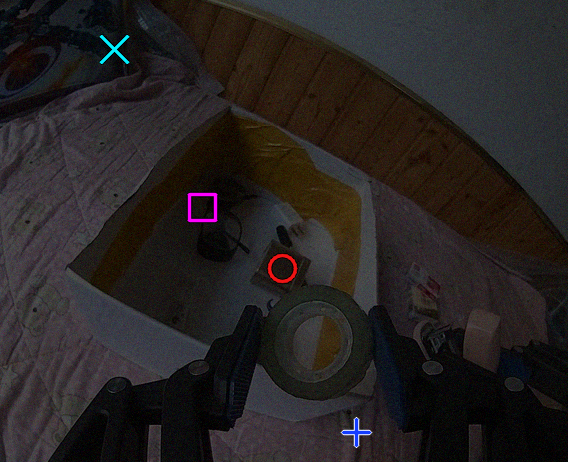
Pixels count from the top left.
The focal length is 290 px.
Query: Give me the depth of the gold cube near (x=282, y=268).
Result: 31.1 centimeters
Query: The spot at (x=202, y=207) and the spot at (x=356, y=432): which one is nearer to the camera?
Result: the spot at (x=356, y=432)
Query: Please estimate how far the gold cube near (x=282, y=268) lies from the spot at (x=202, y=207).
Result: 15.2 centimeters
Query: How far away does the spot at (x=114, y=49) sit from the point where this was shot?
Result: 42.8 centimeters
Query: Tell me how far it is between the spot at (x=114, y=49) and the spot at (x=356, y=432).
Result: 76.0 centimeters
